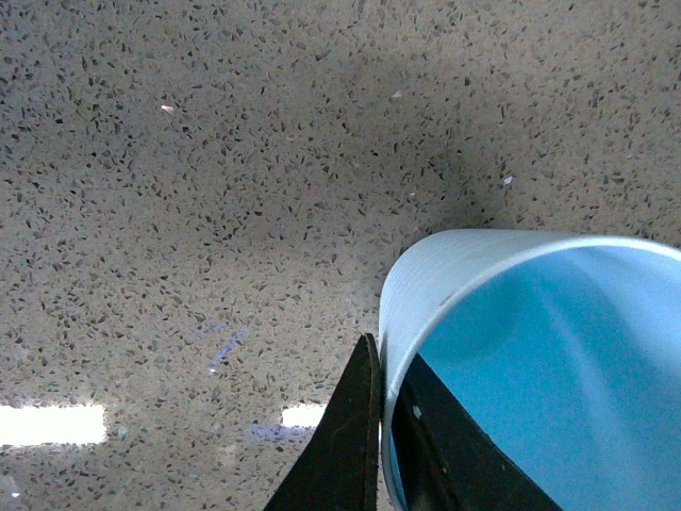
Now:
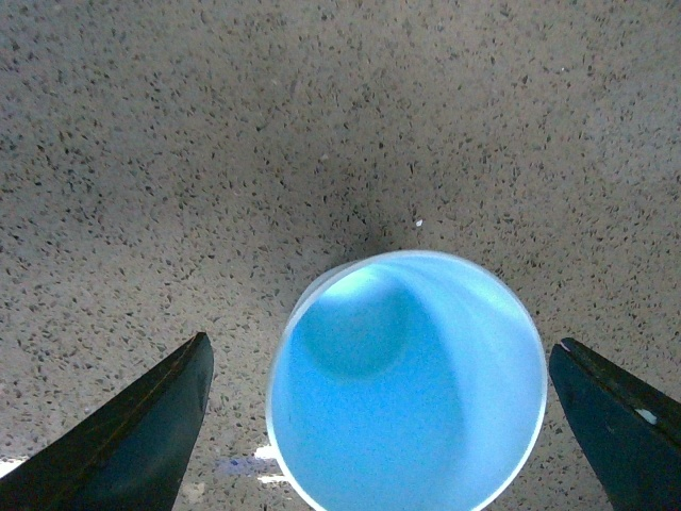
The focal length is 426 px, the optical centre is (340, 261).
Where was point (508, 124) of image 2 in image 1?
[629, 56]
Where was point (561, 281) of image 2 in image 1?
hidden
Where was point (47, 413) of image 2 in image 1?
[74, 383]
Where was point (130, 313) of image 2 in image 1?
[164, 277]
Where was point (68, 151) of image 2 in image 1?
[92, 82]
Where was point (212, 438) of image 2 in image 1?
[255, 421]
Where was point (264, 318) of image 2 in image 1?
[318, 288]
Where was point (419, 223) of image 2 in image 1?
[508, 180]
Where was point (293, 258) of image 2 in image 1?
[354, 218]
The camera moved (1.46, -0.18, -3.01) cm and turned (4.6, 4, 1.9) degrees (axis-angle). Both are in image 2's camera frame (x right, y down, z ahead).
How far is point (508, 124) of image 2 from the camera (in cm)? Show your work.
In image 1: (629, 56)
Lens distortion: small
Without the rotation = (629, 56) rotated by (-4.6, -4, -1.9) degrees = (573, 96)
Disparity in x = 573 - 508 = 65 px
Pixels from centre = 573 - 340 = 233 px
Depth = (focal length · move right - pixels from centre · move ahead) / disparity = (426 · 1.46 - 233 · (-3.01)) / 65 = (621.96 - (-701.33)) / 65 = 1323.29 / 65 = 20.4 cm
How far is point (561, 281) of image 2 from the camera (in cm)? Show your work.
In image 1: hidden, so can't triangulate
Depth ≈ 20.7 cm
